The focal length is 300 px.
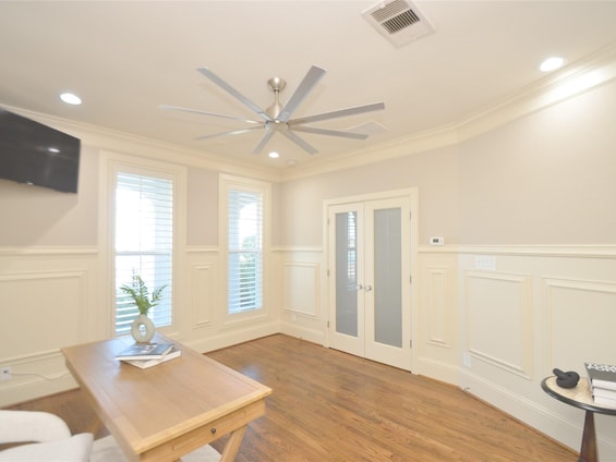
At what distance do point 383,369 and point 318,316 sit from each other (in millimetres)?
1273

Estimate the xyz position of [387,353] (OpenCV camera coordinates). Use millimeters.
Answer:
(1003, 1543, 3803)

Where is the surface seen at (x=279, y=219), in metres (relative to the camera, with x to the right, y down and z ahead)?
(-0.49, -0.20, 5.27)

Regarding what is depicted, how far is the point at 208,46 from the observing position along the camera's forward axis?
2008mm

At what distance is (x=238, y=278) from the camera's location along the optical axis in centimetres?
468

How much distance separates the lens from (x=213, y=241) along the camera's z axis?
4363mm

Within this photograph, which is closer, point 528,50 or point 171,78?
point 528,50

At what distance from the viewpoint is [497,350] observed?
9.09ft

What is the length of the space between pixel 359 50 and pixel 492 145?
1.70m

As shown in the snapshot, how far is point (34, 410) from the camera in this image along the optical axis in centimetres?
278

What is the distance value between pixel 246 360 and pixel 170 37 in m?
3.53

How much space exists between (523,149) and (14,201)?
4.65 metres

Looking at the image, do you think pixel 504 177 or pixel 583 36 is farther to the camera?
pixel 504 177

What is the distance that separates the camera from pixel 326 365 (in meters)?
3.79

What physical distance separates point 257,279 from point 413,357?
2.58 meters

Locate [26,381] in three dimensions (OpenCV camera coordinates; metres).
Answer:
(-2.66, 1.43, 2.92)

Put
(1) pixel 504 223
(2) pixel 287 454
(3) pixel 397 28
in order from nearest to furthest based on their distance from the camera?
(3) pixel 397 28
(2) pixel 287 454
(1) pixel 504 223

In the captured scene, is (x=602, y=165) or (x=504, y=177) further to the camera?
(x=504, y=177)

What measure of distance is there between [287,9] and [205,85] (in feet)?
3.48

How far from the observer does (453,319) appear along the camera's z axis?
3.28 meters

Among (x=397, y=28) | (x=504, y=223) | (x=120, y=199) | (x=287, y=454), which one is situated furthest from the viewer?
(x=120, y=199)

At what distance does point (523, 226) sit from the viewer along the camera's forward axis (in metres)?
2.58

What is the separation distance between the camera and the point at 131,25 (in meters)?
1.83
